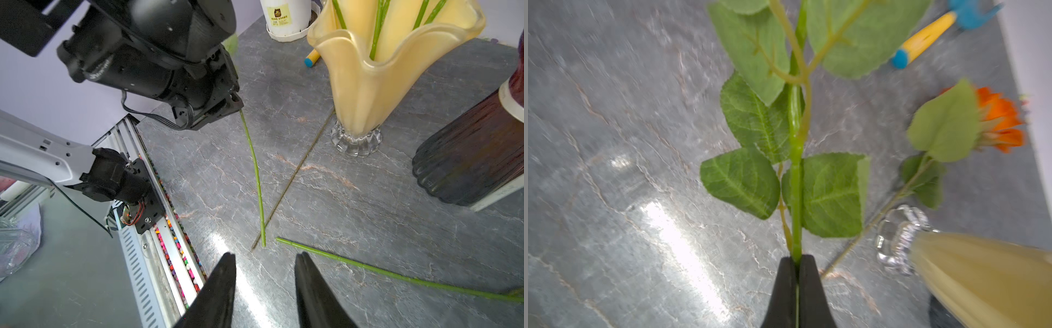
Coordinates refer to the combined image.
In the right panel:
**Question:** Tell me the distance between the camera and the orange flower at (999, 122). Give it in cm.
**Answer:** roughly 21.4cm

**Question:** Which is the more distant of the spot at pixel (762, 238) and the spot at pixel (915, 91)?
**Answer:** the spot at pixel (915, 91)

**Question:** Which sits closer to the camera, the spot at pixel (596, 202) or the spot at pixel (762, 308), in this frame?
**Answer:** the spot at pixel (596, 202)

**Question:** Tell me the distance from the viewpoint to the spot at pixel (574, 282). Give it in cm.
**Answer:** roughly 16.5cm

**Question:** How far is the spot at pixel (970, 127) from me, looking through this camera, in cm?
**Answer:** roughly 21.7cm

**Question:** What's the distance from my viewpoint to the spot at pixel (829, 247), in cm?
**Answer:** roughly 23.3cm

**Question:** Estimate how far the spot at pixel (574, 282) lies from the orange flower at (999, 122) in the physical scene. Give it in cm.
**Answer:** roughly 46.2cm

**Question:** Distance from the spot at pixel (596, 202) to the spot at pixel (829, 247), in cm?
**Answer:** roughly 24.4cm

